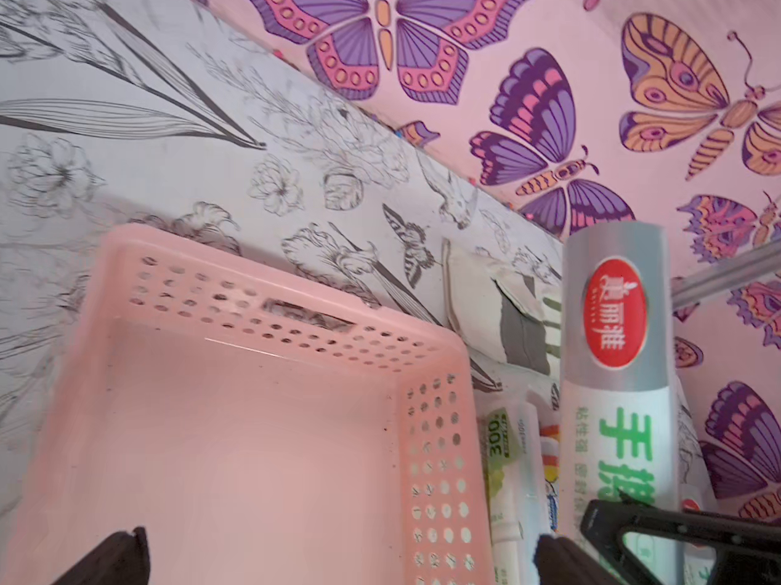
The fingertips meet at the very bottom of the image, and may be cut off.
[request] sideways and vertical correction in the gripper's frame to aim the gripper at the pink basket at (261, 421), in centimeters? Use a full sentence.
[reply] The sideways and vertical offset from the gripper's axis to the pink basket at (261, 421) is 5.8 centimeters left and 10.3 centimeters down.
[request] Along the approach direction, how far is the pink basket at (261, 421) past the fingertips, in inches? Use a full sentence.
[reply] Counting only the direction the gripper points, the pink basket at (261, 421) is ahead of the jaw tips by 6.7 inches.
